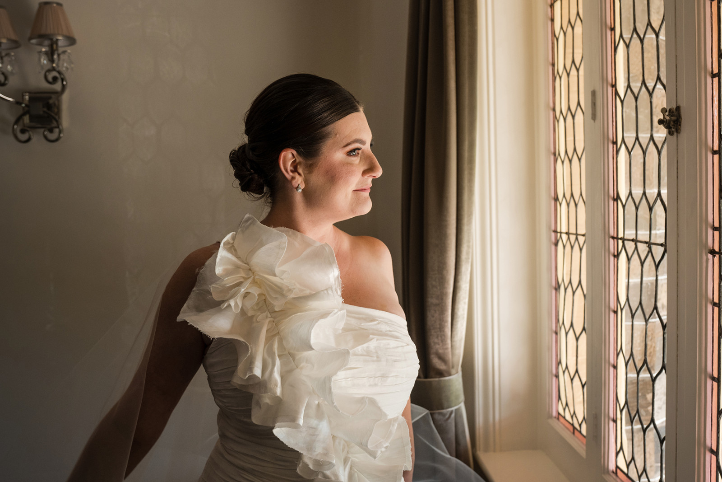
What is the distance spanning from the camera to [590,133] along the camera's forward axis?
4.74 feet

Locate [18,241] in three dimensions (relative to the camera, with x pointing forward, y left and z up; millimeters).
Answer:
(2258, 1480, -4)

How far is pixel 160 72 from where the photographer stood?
2.33 meters

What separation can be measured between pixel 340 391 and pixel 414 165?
1.03 m

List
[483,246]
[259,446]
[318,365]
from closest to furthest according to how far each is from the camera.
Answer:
[318,365]
[259,446]
[483,246]

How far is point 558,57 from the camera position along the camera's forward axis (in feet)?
5.42

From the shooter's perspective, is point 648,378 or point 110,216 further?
point 110,216

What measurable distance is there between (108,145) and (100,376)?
152 centimetres

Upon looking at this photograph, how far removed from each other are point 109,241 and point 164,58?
0.85 m

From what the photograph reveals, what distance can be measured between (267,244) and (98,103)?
1.89 meters

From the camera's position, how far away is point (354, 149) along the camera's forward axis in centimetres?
110

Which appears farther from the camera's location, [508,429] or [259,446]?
[508,429]

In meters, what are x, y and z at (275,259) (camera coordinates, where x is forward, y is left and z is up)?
(0.82, 0.13, -0.03)

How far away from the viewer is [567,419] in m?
1.70

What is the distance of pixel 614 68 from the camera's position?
4.41 feet

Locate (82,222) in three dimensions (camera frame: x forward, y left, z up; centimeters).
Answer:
(230, 122, 8)

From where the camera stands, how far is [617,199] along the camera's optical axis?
1.35m

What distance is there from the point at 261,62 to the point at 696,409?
212 centimetres

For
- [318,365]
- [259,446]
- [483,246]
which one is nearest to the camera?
[318,365]

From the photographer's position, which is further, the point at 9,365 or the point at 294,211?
the point at 9,365

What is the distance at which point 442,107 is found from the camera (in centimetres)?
166

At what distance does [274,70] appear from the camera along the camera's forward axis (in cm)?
243

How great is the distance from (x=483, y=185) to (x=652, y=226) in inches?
25.6
